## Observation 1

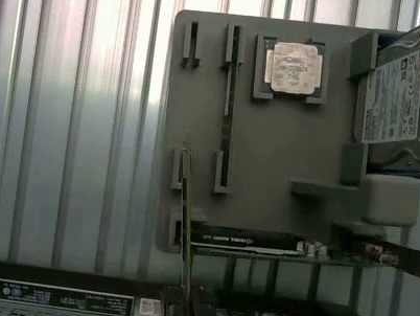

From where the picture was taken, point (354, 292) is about 15.6 inches away.
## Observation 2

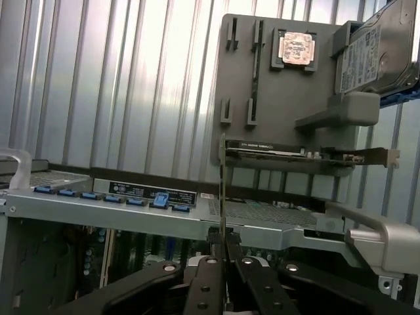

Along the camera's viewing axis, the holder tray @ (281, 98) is 14.4 inches out.
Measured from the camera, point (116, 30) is 14.5 inches away.
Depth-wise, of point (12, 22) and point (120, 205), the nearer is point (120, 205).
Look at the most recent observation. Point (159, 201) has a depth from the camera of 9.3 inches.
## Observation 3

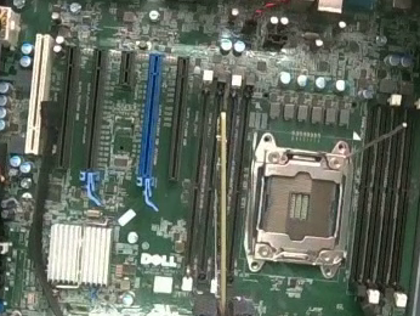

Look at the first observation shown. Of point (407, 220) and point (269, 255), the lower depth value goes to point (407, 220).
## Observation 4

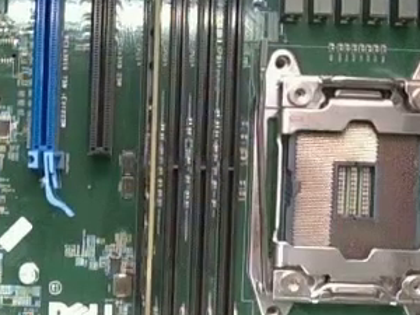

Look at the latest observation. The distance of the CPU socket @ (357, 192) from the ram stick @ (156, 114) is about 3.2 inches.
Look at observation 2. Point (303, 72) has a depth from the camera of 14.5 inches.
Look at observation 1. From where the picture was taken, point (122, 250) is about 14.3 inches away.
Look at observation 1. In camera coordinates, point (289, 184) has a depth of 14.9 inches.
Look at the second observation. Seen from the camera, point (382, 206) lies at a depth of 15.1 inches.
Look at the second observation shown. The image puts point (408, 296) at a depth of 8.4 inches.
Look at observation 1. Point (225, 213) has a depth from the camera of 14.4 inches.
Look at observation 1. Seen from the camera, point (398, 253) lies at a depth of 12.1 inches.
